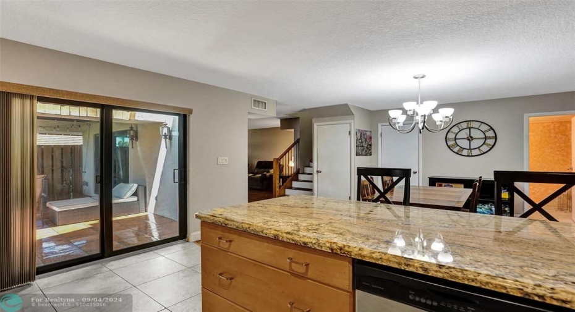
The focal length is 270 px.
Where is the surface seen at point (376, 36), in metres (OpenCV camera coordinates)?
(0.80, -1.08, 2.42)

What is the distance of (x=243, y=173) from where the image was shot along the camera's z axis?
182 inches

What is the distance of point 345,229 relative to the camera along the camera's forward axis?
1246 millimetres

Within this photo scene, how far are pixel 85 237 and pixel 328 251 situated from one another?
329 cm

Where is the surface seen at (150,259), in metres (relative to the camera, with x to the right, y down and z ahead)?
(-1.64, 1.24, 3.22)

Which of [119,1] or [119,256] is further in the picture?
[119,256]

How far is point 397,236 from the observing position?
3.73 feet

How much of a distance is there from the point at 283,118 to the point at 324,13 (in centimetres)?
619

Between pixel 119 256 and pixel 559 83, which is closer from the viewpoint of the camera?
pixel 119 256

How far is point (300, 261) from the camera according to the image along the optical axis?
1.15 meters

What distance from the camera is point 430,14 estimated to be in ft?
6.71

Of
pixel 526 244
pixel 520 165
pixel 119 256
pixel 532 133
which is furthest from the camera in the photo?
pixel 532 133

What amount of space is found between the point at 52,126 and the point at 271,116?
3267 millimetres

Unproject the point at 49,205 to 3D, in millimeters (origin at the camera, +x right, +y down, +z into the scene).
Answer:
(-2553, 530, 2879)

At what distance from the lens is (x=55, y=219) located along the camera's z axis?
2943mm

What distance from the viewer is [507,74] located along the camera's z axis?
11.4ft

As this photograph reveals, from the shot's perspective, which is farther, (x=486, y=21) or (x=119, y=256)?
(x=119, y=256)

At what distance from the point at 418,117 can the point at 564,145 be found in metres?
5.62

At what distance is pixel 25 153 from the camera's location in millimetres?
2578

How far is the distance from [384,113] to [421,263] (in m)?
5.82

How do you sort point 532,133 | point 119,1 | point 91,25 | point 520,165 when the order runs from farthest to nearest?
point 532,133, point 520,165, point 91,25, point 119,1

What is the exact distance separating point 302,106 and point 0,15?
4598mm

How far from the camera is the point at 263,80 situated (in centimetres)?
381
